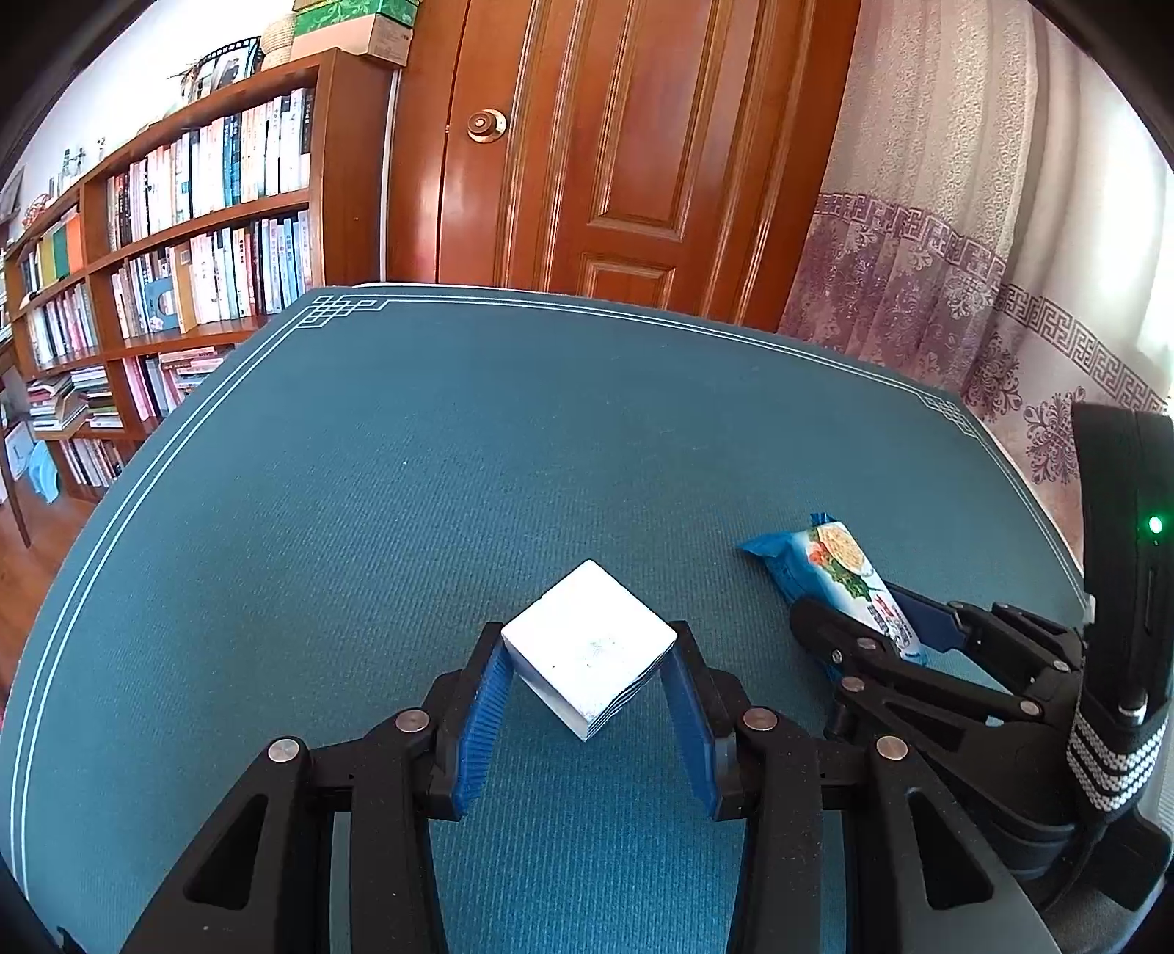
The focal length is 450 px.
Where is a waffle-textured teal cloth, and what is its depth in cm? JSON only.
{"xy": [397, 465], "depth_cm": 20.5}
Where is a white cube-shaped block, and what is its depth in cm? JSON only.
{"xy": [588, 643], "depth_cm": 10.0}
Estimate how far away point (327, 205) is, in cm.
50.3
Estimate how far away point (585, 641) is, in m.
0.100
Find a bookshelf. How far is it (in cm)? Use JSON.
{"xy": [340, 200], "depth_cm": 53.2}
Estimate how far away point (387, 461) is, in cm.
20.5
